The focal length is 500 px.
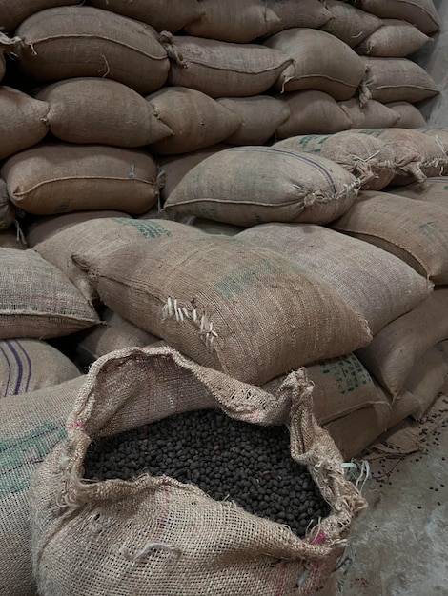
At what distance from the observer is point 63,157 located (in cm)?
157

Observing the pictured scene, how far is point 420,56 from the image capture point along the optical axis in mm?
2871

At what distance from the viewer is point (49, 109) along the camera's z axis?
1491 millimetres

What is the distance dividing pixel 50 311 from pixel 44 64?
843mm

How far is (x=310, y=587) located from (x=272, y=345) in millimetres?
420

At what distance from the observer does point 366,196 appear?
5.39 feet

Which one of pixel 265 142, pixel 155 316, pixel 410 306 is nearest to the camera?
pixel 155 316

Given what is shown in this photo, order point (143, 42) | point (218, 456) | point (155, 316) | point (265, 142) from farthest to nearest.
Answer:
point (265, 142)
point (143, 42)
point (155, 316)
point (218, 456)

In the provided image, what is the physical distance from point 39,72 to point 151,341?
956 mm

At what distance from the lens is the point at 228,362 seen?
0.89m

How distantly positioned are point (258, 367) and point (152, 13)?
54.5 inches

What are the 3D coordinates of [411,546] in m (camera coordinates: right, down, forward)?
(0.45, 0.60, 1.20)

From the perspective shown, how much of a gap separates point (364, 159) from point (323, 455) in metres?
1.23

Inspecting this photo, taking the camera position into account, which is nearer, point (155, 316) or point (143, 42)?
point (155, 316)

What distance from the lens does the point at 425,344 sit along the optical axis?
1.49 m

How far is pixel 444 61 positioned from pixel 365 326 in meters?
2.33

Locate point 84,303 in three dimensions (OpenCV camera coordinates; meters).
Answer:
(-0.33, 0.01, 1.17)

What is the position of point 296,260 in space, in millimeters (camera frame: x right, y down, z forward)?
(190, -98, 1302)

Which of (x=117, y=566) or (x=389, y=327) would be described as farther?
(x=389, y=327)

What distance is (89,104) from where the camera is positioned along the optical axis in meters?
1.52

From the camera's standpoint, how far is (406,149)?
1756mm

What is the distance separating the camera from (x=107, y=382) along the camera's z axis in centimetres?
69

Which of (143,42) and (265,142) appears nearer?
(143,42)
